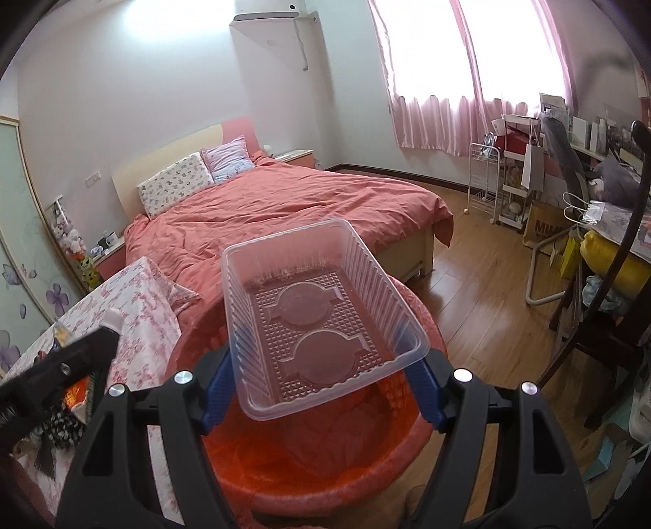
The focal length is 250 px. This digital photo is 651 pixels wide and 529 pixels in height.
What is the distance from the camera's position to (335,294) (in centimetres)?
14.3

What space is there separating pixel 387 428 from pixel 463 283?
106.2 cm

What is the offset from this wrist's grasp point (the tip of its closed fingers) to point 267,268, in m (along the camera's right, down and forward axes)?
(-0.034, -0.035, 0.011)

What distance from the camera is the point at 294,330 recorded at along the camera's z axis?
5.04 inches

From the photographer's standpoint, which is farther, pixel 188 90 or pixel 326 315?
pixel 188 90

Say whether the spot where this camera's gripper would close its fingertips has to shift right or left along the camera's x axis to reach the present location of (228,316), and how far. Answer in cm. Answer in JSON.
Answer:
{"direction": "left", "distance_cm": 4.2}

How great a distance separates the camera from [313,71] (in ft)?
7.82

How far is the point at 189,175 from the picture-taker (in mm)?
1876

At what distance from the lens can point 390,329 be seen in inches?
4.34

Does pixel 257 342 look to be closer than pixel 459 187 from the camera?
Yes

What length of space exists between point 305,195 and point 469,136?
153.5cm

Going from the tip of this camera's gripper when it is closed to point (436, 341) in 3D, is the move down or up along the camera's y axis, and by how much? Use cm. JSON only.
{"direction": "down", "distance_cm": 2.6}

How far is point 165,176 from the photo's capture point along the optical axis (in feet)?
5.82

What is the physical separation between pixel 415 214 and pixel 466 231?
834mm

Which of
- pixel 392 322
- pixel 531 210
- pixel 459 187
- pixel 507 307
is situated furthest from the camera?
pixel 459 187

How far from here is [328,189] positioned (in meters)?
1.24

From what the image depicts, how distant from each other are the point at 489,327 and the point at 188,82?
3.01 metres

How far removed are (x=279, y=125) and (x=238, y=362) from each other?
292.4cm

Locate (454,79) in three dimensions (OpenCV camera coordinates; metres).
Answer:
(1.080, -1.540, 1.422)

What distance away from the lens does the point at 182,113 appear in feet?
5.90

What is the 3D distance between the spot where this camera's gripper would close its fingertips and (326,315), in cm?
1.1

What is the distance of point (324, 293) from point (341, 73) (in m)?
3.13

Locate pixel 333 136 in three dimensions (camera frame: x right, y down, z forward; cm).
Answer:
(11.8, -167.6, 295.0)

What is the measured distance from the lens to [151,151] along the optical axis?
1766 millimetres

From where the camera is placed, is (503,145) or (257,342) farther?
(503,145)

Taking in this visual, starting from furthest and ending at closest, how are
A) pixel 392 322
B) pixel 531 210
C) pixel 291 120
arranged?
pixel 291 120, pixel 531 210, pixel 392 322

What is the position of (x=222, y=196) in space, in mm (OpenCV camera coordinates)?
(-727, -497, 1649)
